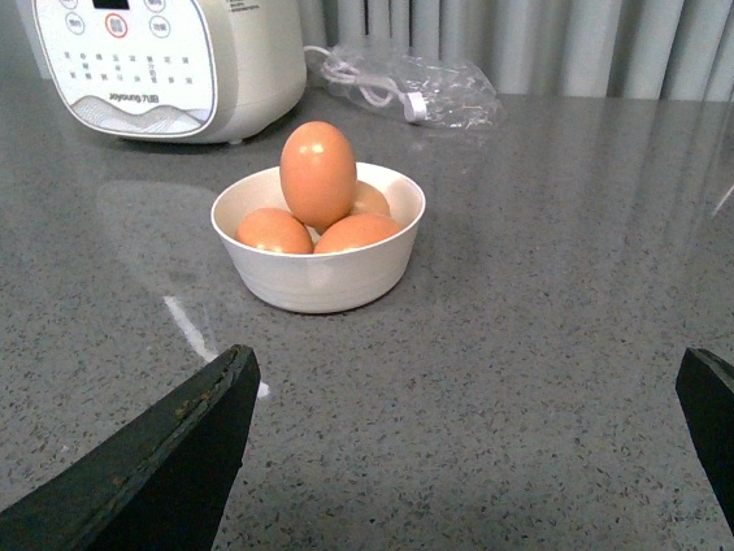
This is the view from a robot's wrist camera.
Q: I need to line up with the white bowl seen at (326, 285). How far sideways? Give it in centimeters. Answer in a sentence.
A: Laterally, the white bowl seen at (326, 285) lies away from the gripper tips by 5.4 cm to the left.
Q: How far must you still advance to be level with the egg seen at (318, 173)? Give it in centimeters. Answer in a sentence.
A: In the pointing direction, the distance still to close between the jaws and the egg seen at (318, 173) is 18.2 cm.
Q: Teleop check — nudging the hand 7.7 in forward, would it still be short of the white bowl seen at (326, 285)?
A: no
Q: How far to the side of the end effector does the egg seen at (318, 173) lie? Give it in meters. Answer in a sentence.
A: The left/right displacement of the egg seen at (318, 173) relative to the tool tip is 0.061 m to the left.
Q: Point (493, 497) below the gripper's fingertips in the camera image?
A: Yes.
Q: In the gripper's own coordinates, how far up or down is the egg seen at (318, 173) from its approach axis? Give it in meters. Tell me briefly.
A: You'd move 0.035 m down.
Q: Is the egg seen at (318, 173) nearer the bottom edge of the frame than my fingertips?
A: No.
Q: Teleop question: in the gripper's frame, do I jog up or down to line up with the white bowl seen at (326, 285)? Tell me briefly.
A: It's down in the gripper's frame.
